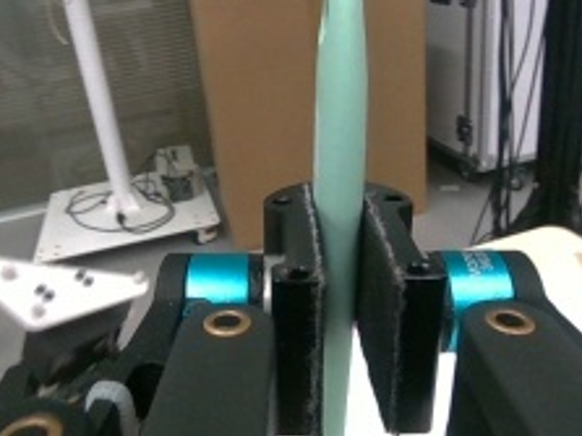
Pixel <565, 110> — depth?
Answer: 135.2cm
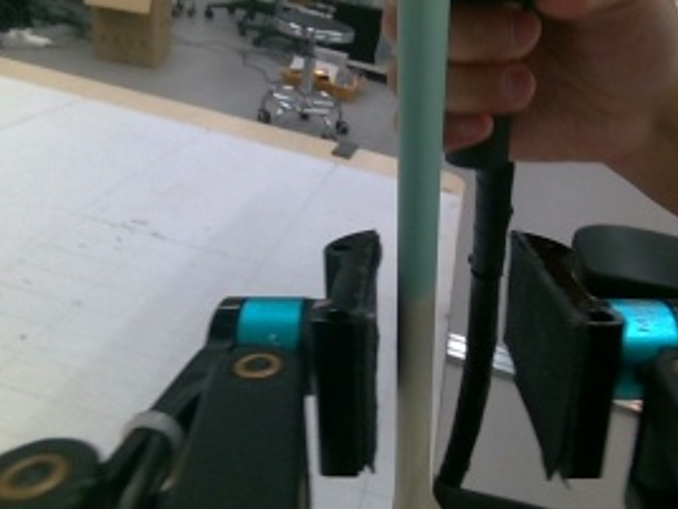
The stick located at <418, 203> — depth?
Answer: 8.9cm
